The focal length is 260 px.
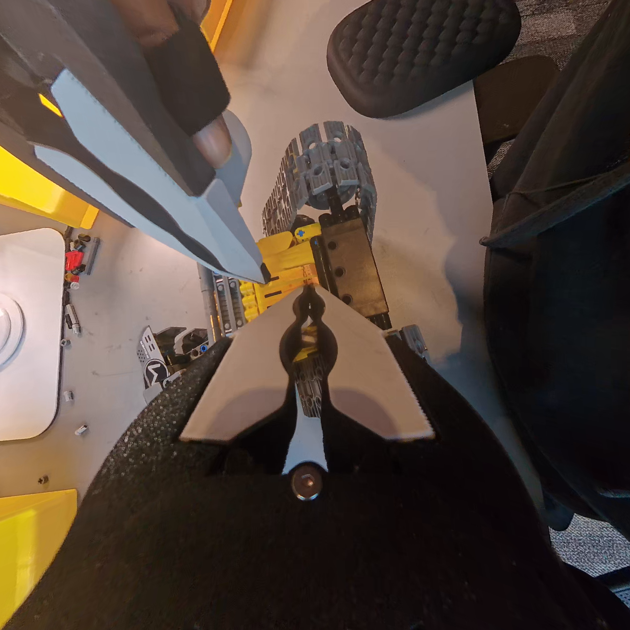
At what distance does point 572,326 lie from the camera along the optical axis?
0.159m

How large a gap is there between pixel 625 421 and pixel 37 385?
47.3 centimetres

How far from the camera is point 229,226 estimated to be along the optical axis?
11.1cm

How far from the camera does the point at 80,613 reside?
37mm

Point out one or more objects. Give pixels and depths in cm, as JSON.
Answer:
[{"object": "white tray", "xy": [27, 334], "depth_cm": 28.3}, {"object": "yellow toy-brick digger model", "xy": [283, 252], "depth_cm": 15.8}, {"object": "black chair seat", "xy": [422, 54], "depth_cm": 25.8}, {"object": "black block", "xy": [351, 269], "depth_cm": 14.3}]

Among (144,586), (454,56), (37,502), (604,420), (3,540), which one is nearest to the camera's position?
(144,586)

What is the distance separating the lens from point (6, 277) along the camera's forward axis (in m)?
0.297

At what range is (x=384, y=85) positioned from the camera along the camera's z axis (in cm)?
25.9

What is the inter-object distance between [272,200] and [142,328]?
0.645 ft

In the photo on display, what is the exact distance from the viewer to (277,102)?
295 millimetres

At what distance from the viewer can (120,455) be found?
0.198 ft

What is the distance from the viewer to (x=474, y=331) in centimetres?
23.3

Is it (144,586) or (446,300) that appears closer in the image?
(144,586)

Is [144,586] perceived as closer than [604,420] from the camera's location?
Yes

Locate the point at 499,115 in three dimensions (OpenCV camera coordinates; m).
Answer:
(0.226, -0.246, 0.325)

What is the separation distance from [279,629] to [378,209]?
0.910 ft

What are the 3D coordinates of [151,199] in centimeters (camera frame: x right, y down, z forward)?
(-7.1, -5.0, 11.5)

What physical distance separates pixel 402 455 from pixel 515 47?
5.426 feet
